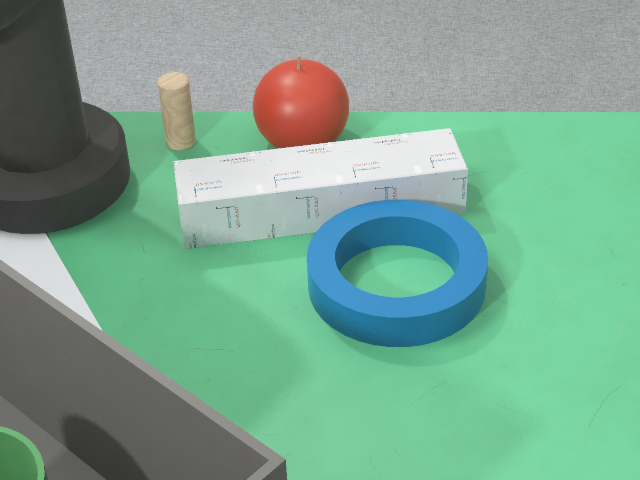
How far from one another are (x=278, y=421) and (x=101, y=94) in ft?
5.485

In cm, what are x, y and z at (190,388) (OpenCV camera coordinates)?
(-7.4, 8.5, 69.9)

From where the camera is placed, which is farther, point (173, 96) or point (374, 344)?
point (173, 96)

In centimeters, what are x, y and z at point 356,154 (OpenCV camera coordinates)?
(2.4, -5.6, 80.3)

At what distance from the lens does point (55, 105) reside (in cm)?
78.1

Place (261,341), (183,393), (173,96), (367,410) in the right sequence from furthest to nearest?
(173,96), (261,341), (367,410), (183,393)

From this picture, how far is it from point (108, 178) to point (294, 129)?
13.0cm

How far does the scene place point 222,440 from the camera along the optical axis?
522mm

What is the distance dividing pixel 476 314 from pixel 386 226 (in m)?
0.086

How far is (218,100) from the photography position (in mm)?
2234

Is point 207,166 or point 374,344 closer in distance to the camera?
point 374,344

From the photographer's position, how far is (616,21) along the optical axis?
7.887 ft

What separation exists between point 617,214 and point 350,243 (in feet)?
0.595

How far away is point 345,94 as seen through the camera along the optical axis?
2.783 ft

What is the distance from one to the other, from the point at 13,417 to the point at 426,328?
0.240 m

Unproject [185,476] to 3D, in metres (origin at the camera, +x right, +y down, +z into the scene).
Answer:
(-0.063, 0.110, 0.570)

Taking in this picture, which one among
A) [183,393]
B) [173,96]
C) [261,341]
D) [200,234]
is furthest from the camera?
[173,96]

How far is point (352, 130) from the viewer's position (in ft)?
2.923

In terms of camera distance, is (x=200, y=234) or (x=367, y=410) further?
(x=200, y=234)

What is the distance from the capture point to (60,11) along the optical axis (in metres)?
0.758

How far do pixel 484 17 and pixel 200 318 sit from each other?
180.4 cm

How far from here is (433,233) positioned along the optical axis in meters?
0.772

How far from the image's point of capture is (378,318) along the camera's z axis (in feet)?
2.317
